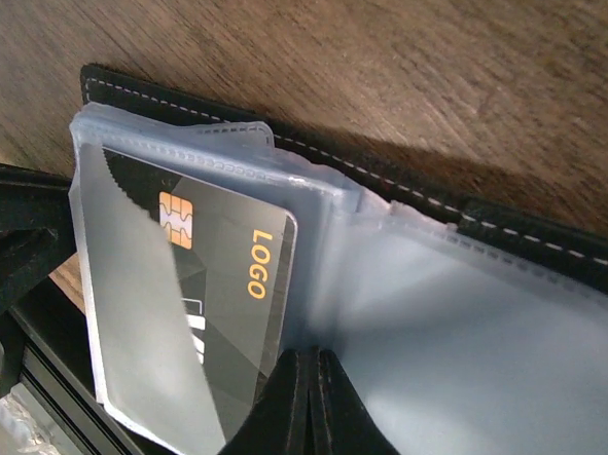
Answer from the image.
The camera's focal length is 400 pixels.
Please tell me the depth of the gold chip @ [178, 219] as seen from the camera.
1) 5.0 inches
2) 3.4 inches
2
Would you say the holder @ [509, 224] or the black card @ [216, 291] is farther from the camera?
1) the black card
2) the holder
1
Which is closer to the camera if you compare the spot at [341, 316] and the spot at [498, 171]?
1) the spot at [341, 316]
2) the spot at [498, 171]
2
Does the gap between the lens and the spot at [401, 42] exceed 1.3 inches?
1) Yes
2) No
1
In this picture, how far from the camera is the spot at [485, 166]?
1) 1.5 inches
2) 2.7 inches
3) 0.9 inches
2
